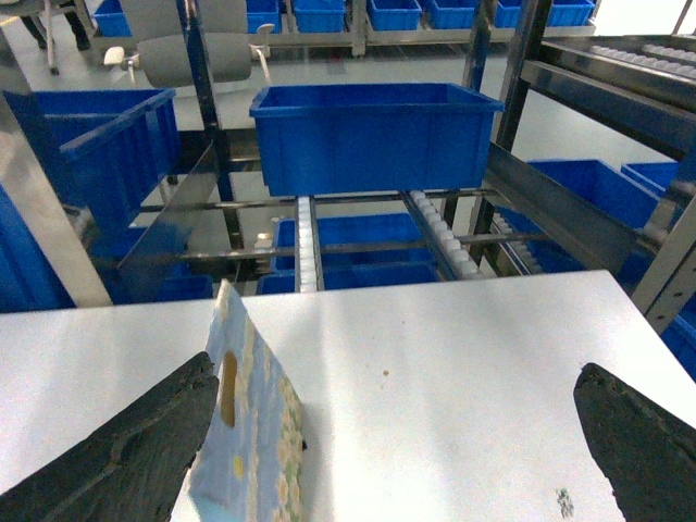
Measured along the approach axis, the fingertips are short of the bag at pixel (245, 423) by 8.4 cm.
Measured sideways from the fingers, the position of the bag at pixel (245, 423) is 7.1 cm left.
